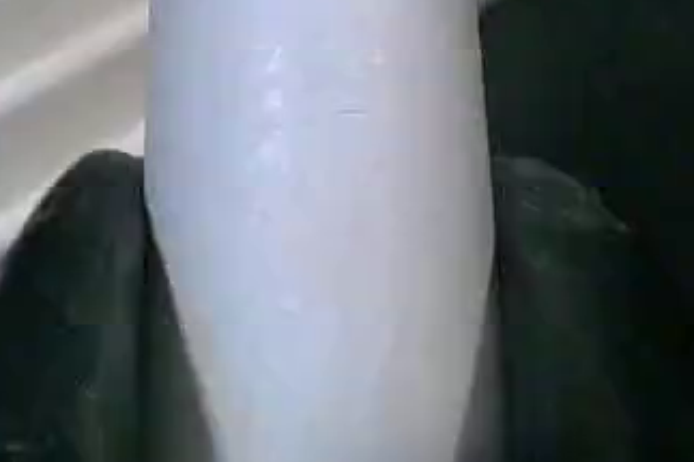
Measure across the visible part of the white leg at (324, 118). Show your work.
Physical size: about 3.7 cm
Edge pixels: (147, 118), (484, 118)
Apparent size = 484 - 147 = 337 px
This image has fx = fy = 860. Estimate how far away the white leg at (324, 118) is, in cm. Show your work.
Distance = focal length * physical size / apparent size = 860 * 3.7 / 337 = 9.4 cm
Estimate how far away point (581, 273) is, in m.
0.08
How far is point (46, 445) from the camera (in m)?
0.06
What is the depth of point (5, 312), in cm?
7.5
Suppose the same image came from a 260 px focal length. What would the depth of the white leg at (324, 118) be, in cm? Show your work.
Distance = focal length * physical size / apparent size = 260 * 3.7 / 337 = 2.9 cm
